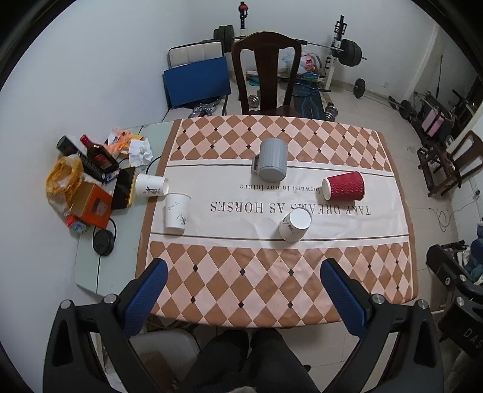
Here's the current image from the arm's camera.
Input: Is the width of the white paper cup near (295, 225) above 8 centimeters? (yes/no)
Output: No
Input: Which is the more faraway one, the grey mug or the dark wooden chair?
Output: dark wooden chair
